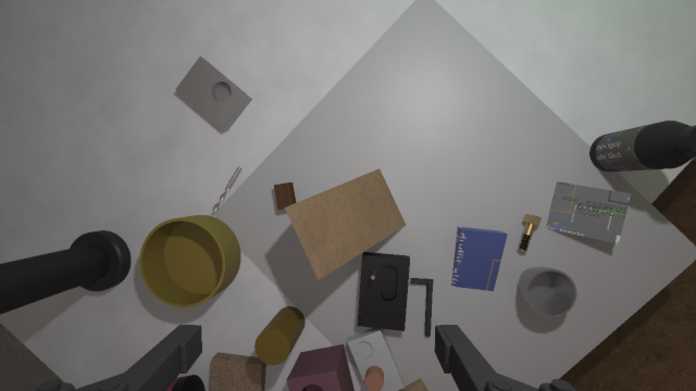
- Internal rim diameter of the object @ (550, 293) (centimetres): 5.5
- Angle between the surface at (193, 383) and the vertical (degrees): 0
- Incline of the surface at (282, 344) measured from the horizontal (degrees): 1
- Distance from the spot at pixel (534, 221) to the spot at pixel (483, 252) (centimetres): 7.7
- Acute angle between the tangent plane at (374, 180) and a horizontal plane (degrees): 48
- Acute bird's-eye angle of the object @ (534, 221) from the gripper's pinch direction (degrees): 74
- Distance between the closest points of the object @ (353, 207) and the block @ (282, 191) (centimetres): 1.9
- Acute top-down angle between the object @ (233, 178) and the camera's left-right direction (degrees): 57
